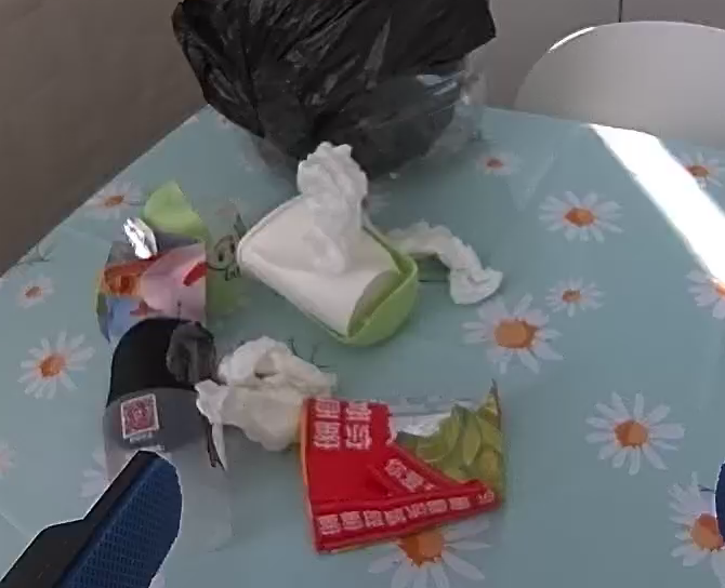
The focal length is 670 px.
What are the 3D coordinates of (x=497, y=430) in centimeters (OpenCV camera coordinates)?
(7.1, 7.4, 34.7)

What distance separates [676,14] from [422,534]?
1357mm

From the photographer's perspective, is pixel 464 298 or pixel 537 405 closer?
pixel 537 405

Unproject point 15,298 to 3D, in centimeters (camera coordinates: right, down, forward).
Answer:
(-30.4, 0.6, 52.7)

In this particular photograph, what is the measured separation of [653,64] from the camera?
615 millimetres

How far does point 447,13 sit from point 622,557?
37.7cm

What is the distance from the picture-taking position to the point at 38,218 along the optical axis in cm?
80.4

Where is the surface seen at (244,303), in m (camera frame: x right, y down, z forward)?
(-0.086, 0.007, 0.479)

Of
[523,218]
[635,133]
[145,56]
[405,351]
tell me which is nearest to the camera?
[405,351]

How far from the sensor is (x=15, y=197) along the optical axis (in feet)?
2.498

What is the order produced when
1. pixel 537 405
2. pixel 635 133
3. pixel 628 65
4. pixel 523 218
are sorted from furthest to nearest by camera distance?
1. pixel 628 65
2. pixel 635 133
3. pixel 523 218
4. pixel 537 405

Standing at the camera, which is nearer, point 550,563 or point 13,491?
point 550,563

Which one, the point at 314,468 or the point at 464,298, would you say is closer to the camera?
the point at 314,468

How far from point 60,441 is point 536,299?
13.20 inches

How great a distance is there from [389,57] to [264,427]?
0.862 ft

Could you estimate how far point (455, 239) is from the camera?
1.522 feet

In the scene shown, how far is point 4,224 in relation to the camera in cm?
75.8

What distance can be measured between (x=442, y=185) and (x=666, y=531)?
0.343m

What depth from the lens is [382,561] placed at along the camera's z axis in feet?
1.049

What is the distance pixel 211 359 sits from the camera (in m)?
0.406

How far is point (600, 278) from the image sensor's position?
445 millimetres

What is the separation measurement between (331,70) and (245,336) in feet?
0.632

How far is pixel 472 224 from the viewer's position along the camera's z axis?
50.9 centimetres
